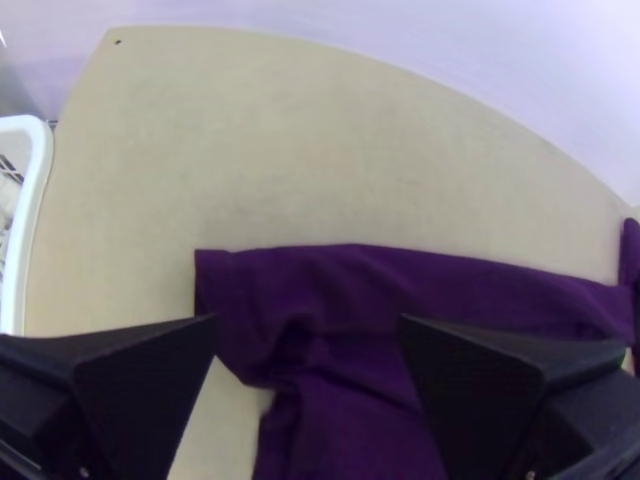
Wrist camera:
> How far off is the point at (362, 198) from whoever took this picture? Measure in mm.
241 millimeters.
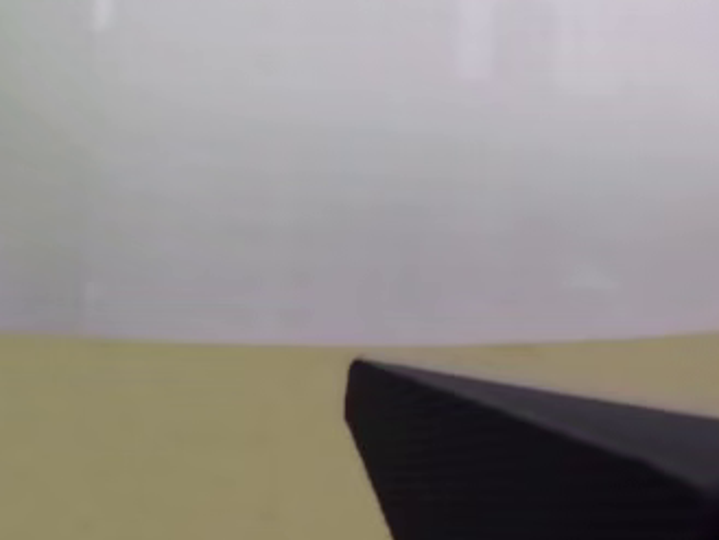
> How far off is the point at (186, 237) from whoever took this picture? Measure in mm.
663 millimeters.
